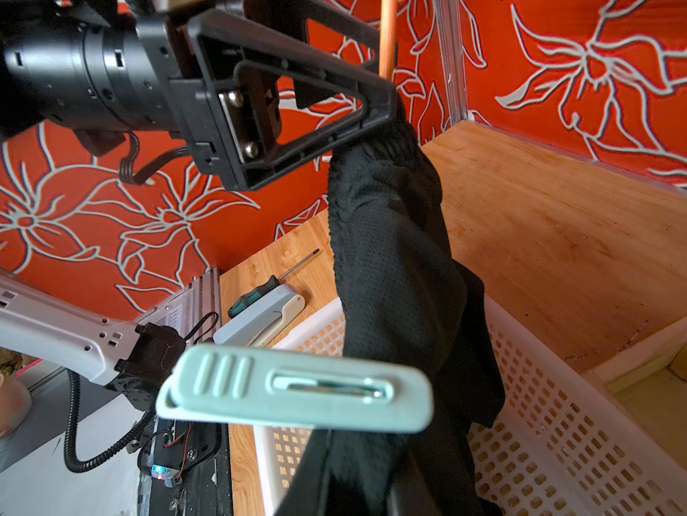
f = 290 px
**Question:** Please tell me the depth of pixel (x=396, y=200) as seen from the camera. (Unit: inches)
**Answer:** The depth is 5.5 in.

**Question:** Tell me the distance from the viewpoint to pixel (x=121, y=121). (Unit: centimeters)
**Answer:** I'd estimate 17.5 cm.

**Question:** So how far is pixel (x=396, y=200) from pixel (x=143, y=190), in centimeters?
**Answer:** roughly 63.6 cm

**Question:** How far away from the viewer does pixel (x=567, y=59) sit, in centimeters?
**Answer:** 45.7 cm, roughly.

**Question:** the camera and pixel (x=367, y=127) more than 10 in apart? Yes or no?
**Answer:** no

